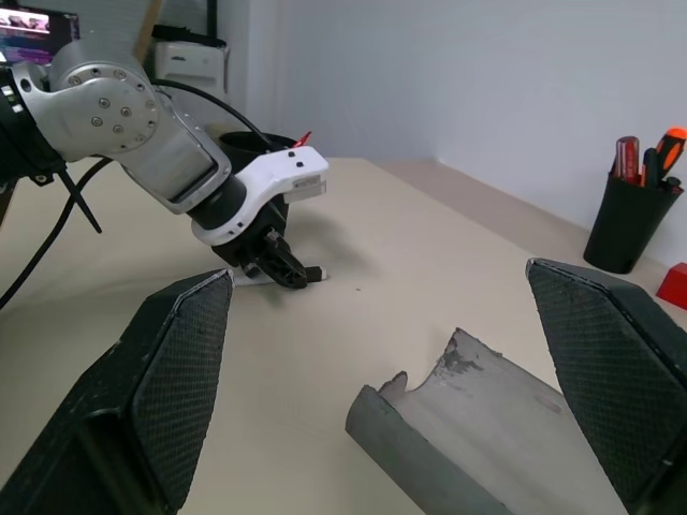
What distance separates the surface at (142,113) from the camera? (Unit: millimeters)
~260 millimeters
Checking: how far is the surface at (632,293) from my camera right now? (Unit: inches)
~2.8 inches
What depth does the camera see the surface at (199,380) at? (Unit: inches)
~3.1 inches
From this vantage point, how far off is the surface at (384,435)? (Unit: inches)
~9.4 inches
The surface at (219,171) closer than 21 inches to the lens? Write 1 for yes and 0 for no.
1
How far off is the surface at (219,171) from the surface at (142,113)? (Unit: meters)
~0.067 meters
